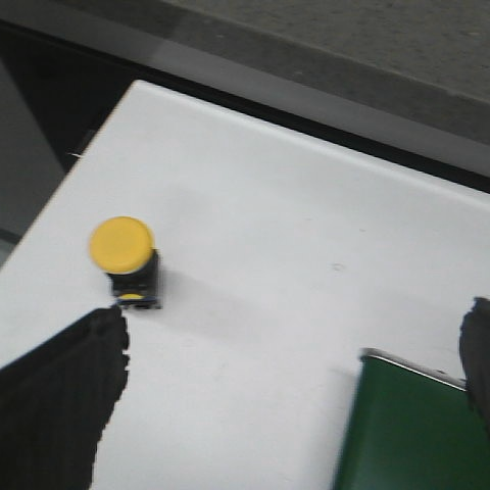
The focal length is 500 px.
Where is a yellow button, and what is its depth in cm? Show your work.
Pixel: (123, 240)
Edge pixels: (90, 245), (152, 245)
Apparent size = 152 - 90 = 62 px
Real size ≈ 3.6 cm
Distance from the camera = focal length * real size / apparent size = 500 * 3.6 / 62 = 29.0 cm
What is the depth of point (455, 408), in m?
0.28
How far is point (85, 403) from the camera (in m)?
0.09
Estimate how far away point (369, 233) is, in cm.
40.8
